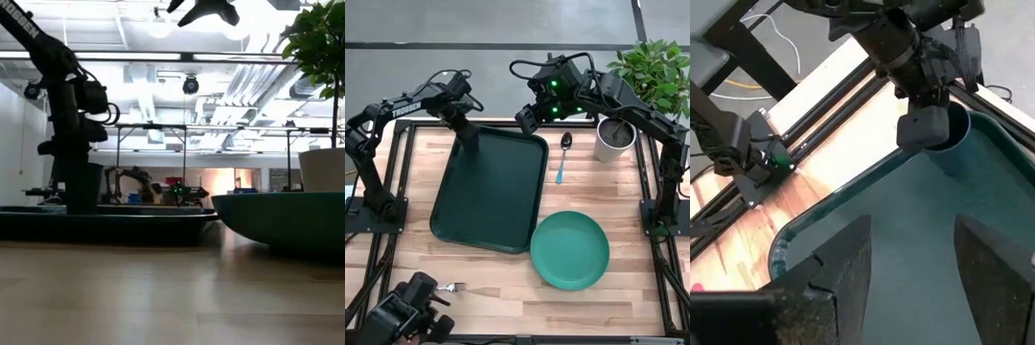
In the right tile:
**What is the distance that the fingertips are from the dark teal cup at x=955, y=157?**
431 mm from the fingertips.

